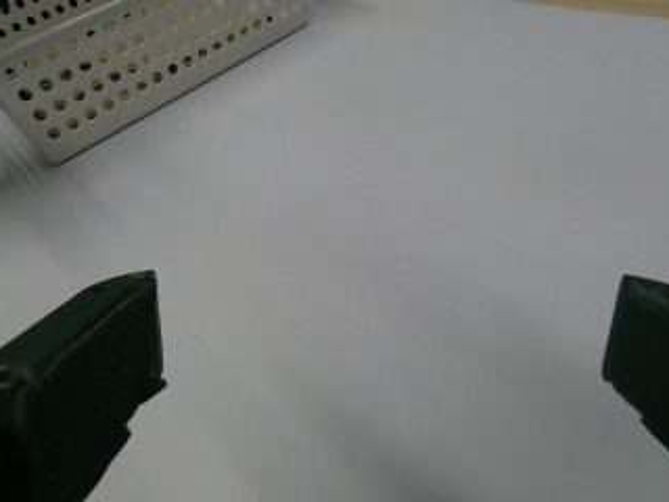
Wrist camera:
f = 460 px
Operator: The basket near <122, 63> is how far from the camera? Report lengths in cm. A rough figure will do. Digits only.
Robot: 34
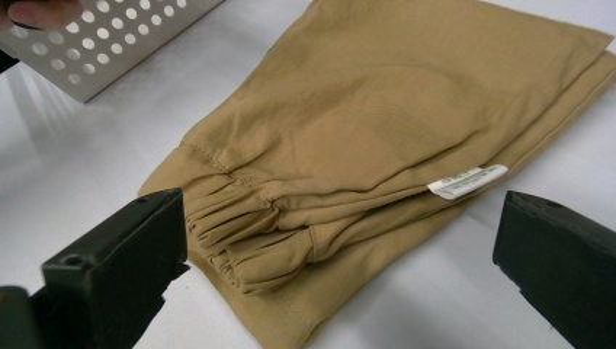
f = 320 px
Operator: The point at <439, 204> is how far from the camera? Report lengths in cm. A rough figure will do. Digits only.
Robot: 14
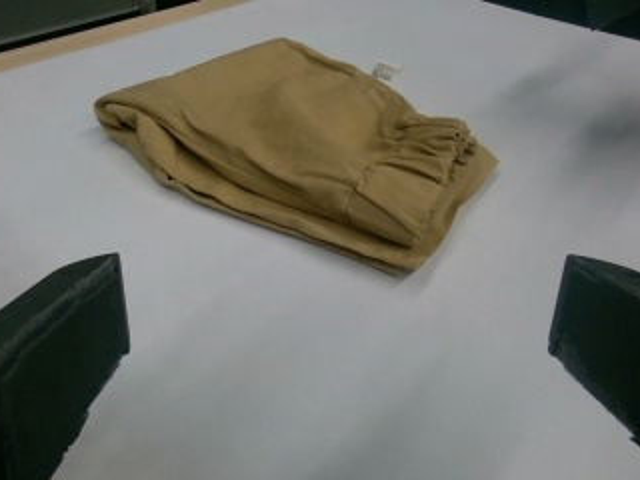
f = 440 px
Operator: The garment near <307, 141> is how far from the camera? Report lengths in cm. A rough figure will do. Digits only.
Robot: 24
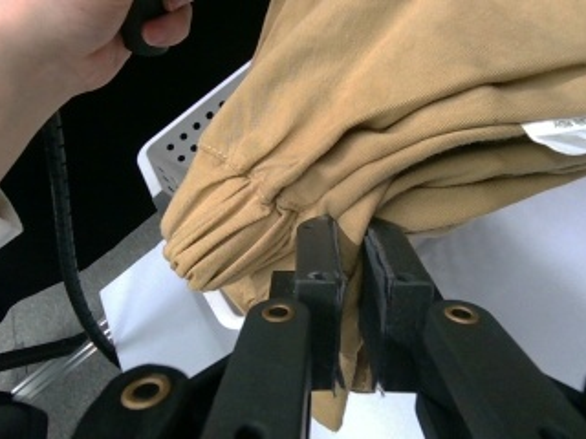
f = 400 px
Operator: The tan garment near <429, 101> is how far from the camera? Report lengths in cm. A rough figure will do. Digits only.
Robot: 9
